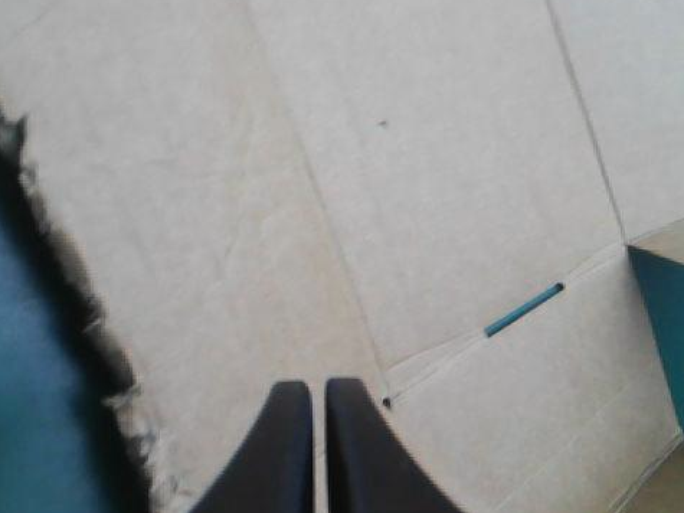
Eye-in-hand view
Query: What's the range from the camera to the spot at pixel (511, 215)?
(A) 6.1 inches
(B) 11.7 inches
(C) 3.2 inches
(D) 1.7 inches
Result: (B) 11.7 inches
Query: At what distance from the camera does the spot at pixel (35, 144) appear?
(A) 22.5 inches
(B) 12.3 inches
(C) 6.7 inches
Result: (C) 6.7 inches
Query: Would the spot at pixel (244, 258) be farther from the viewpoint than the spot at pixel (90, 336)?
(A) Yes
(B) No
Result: (A) Yes
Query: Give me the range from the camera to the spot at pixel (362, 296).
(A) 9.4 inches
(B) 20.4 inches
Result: (A) 9.4 inches
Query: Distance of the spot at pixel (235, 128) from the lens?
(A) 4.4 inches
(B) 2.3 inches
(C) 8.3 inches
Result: (C) 8.3 inches
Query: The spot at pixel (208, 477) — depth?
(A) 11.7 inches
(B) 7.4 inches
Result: (B) 7.4 inches
